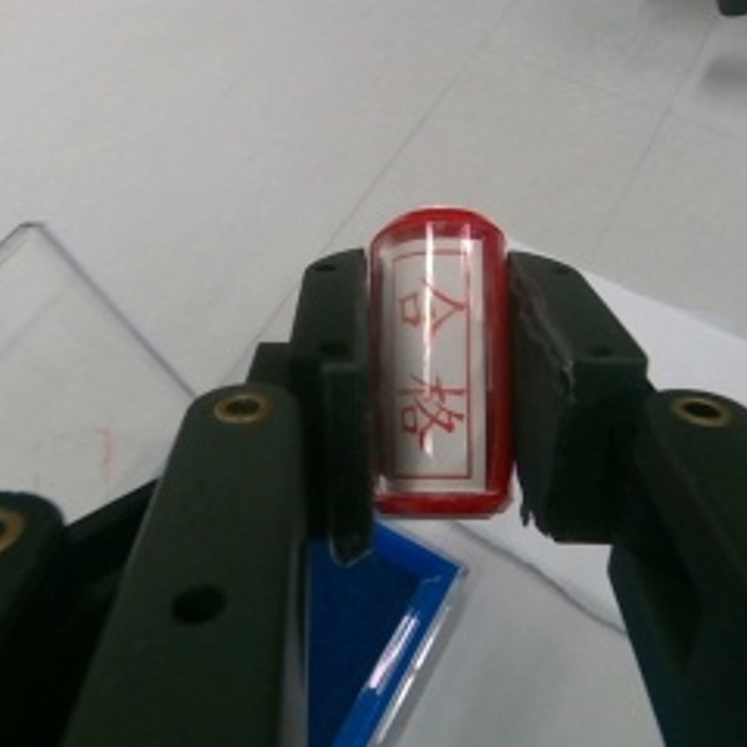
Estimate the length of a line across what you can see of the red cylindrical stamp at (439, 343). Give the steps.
Actual size ≈ 4.8 cm
Opposite edges: (436, 209), (444, 514)
Size in pixels = √((444 - 436)² + (514 - 209)²) = 305 px
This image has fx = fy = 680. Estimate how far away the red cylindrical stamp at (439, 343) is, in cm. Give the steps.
Distance from the camera = focal length · actual size / size in pixels = 680 · 4.8 / 305 = 10.7 cm
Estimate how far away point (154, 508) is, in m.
0.063
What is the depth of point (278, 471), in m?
0.069
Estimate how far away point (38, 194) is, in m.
0.275
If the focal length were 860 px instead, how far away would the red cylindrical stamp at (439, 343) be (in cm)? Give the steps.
Distance from the camera = focal length · actual size / size in pixels = 860 · 4.8 / 305 = 13.5 cm
